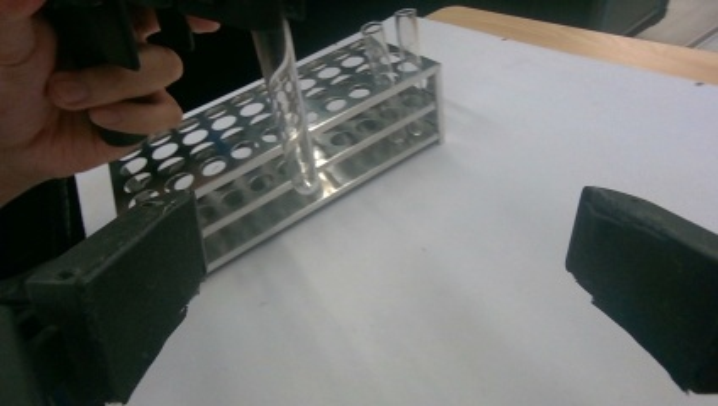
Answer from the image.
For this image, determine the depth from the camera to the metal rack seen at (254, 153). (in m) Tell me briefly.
About 0.240 meters.
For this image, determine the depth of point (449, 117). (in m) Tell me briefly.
About 0.348 meters.
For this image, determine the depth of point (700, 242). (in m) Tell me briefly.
About 0.057 meters.
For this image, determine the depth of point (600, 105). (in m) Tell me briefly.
About 0.315 meters.
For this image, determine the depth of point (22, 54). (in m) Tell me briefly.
About 0.157 meters.
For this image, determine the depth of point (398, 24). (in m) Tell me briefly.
About 0.262 meters.
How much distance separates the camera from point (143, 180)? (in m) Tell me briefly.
That's 0.243 meters.
